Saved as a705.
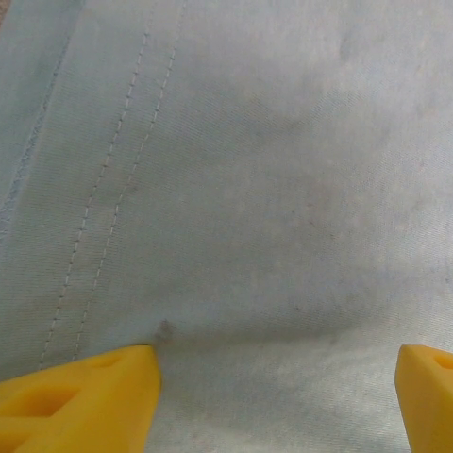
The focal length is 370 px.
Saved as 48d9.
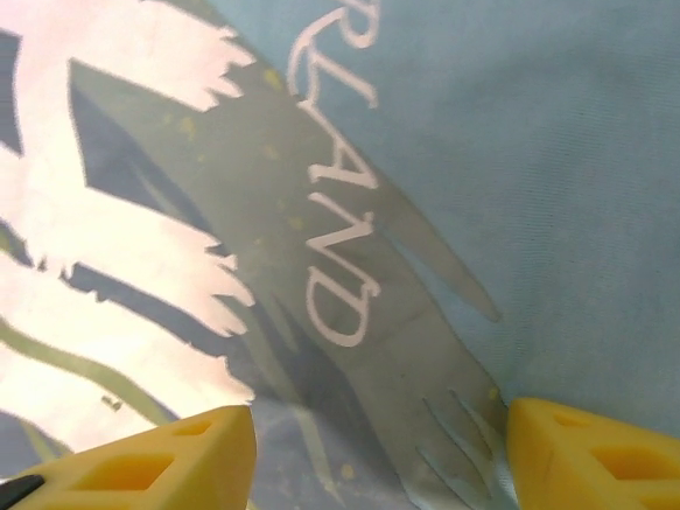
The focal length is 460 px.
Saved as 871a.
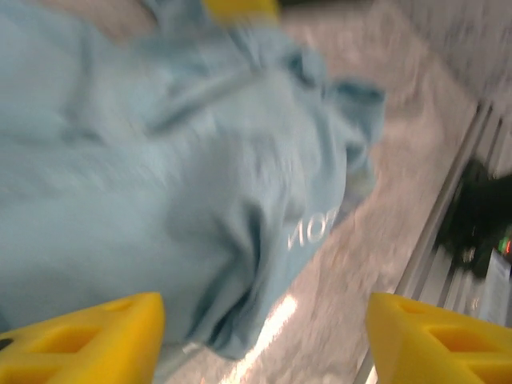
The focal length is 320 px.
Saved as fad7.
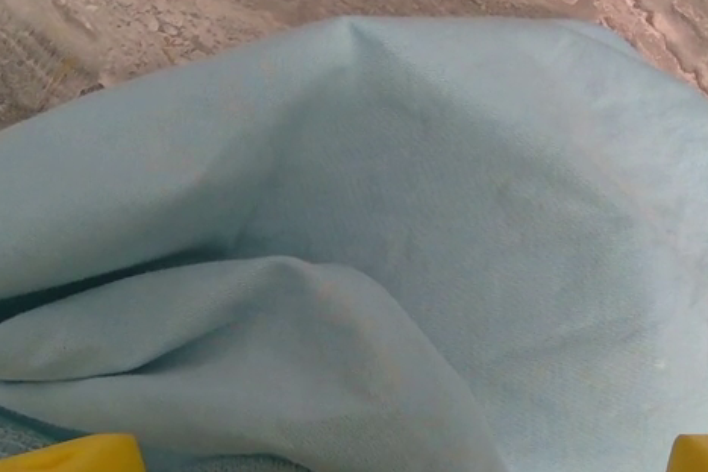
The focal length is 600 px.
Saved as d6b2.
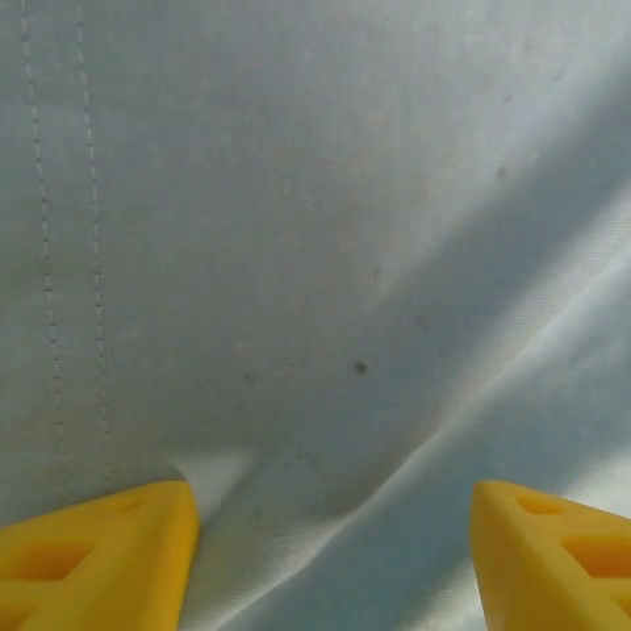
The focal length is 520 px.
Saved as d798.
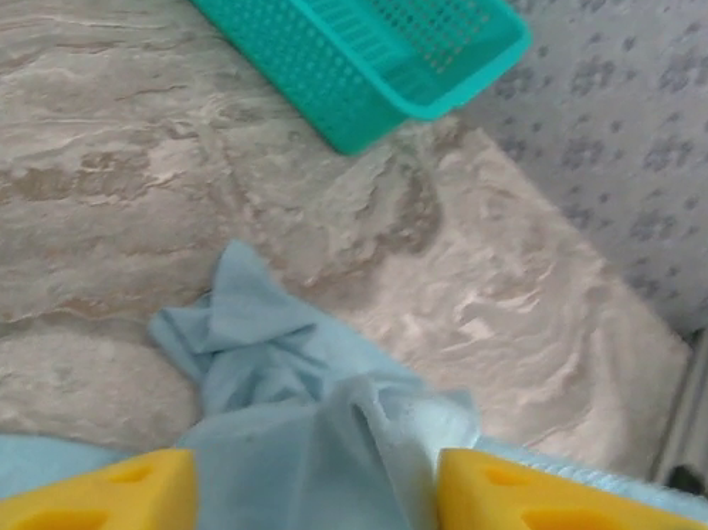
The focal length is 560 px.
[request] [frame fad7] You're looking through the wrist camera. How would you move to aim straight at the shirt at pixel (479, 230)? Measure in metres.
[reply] right 0.019 / up 0.012
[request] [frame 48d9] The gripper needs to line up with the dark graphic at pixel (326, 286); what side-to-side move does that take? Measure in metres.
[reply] left 0.012
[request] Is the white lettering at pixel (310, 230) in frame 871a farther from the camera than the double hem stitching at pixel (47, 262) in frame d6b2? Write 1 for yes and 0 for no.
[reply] 1
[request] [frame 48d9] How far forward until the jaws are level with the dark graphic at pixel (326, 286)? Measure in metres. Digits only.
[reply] 0.019
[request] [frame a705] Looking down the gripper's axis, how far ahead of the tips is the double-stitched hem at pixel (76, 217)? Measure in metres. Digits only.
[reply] 0.011
